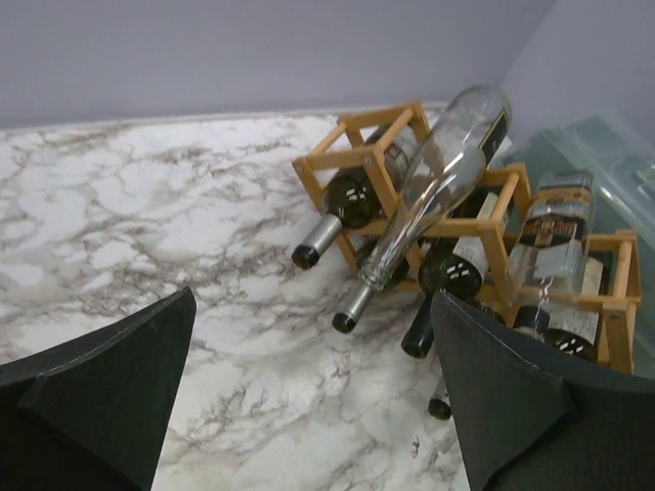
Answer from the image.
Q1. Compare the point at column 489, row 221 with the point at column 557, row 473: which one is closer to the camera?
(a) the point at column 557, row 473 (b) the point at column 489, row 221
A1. a

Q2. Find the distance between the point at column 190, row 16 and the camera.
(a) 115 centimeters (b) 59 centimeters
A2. b

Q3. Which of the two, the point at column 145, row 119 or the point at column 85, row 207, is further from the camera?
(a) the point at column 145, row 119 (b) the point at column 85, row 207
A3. a

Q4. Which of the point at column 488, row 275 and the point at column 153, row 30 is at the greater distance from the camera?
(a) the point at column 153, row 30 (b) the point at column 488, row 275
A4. a

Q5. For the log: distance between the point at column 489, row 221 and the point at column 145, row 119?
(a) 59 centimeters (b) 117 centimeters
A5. a

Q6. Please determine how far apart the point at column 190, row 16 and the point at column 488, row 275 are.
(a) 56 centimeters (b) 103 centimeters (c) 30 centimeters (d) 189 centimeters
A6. a

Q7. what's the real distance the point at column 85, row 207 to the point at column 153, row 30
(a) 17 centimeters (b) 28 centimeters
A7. b

